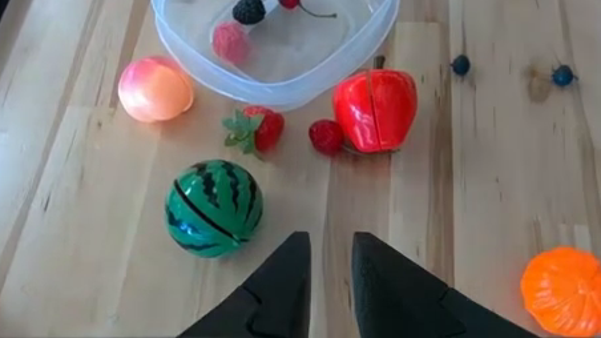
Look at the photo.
1. how far is it the dark berry at [250, 9] to the orange ball at [571, 292]
In inches, please. A rough figure will do.
12 in
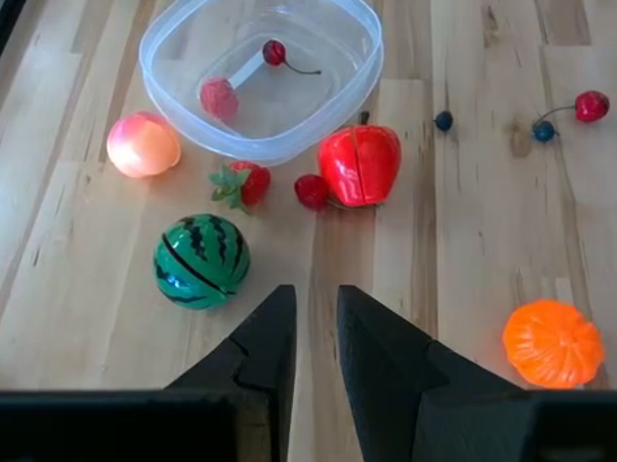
2. how far is it the peach-coloured ball at [143, 144] to the strawberry at [243, 187]
In inches, please. A rough figure will do.
3 in
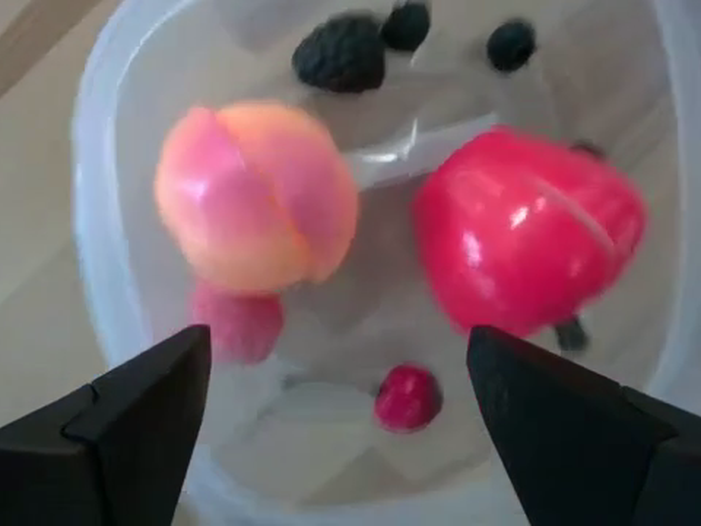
3. how far is it the small red berry at [408, 395] to the peach-coloured fruit at [257, 196]
In inches, please. A rough figure will do.
4 in
